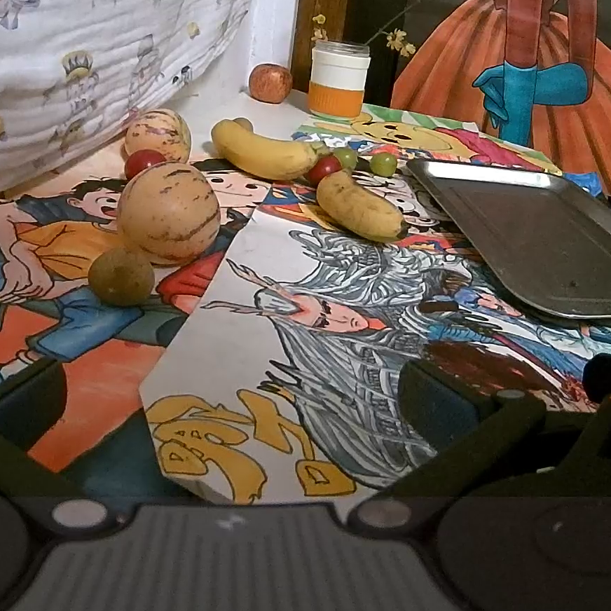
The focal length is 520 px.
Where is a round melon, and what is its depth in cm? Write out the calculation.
Pixel: (170, 208)
Edge pixels: (121, 233), (215, 196)
Size in pixels = sqrt((215 - 121)^2 + (233 - 196)^2) = 101 px
Actual size: about 5.0 cm
Distance = focal length * actual size / size in pixels = 520 * 5.0 / 101 = 25.7 cm
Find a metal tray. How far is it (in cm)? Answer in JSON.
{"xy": [551, 242], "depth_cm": 36.4}
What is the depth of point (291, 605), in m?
0.044
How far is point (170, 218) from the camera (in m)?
0.246
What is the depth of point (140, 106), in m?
0.423
